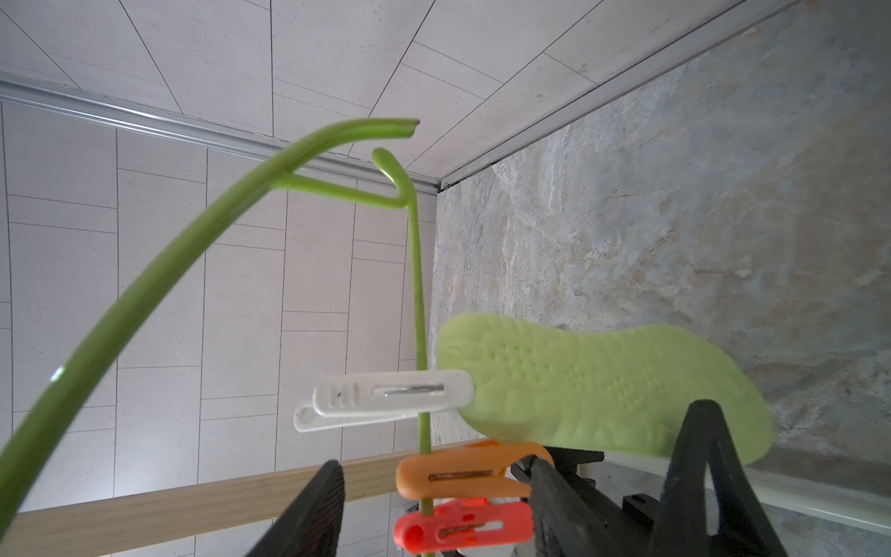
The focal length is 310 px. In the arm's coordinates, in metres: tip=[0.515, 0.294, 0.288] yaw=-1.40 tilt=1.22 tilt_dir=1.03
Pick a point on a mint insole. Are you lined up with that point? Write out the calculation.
Mint insole: at (595, 391)
Spot straight below the gripper: (789, 417)
Error right in the picture ≈ -0.005 m
Error up in the picture ≈ 0.020 m
Picture right, in the arm's axes = (cos(yaw), sin(yaw)) = (cos(-1.40), sin(-1.40)) = (0.170, -0.985)
Picture up, in the arm's axes = (-sin(yaw), cos(yaw)) = (0.985, 0.170)
Move = error right × picture right + error up × picture up = -0.005 × (0.170, -0.985) + 0.020 × (0.985, 0.170) = (0.019, 0.008) m
Goal = tip + move = (0.515, 0.294) + (0.019, 0.008) = (0.534, 0.302) m
Distance to move = √(0.019² + 0.008²) = 0.021 m
Lined up (within 0.02 m)? 0.021 ≥ 0.02, so no
